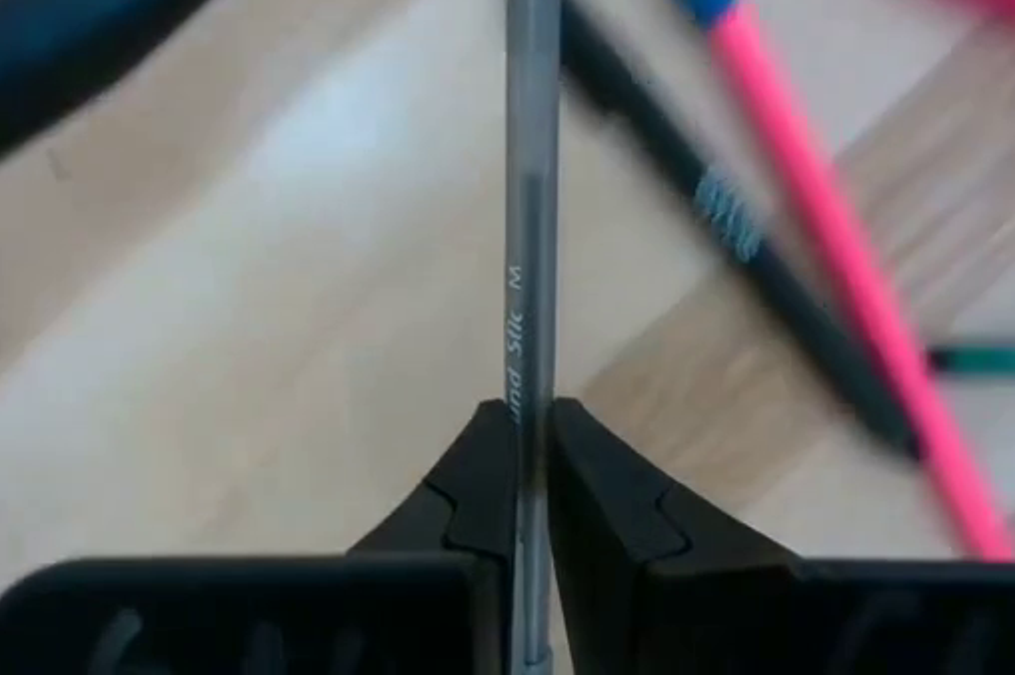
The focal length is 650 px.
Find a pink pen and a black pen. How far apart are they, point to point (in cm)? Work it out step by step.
Pink pen: pixel (892, 338), depth: about 14.3 cm
Black pen: pixel (598, 72), depth: about 14.0 cm
Difference in the image plane: about 8.8 cm
Depth difference = 14.3 - 14.0 = 0.3 cm
Total distance = sqrt(difference in the image plane^2 + depth difference^2) = sqrt(8.8^2 + 0.3^2) = 8.8 cm
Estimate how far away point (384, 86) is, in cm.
14.3
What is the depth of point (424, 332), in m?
0.146
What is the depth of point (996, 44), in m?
0.145
